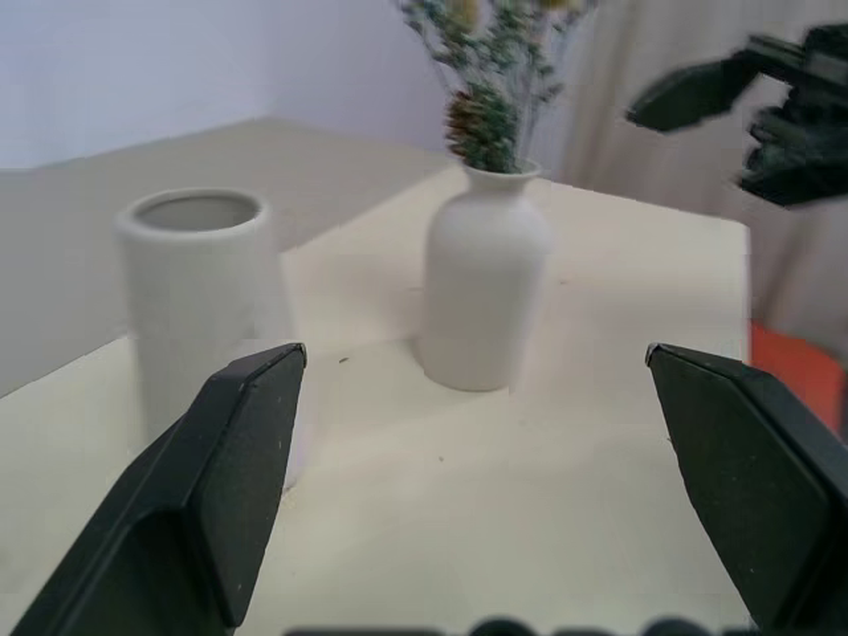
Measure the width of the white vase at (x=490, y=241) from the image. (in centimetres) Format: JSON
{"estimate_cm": 6.8}
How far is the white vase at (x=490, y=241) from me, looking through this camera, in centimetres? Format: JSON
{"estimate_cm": 28.8}
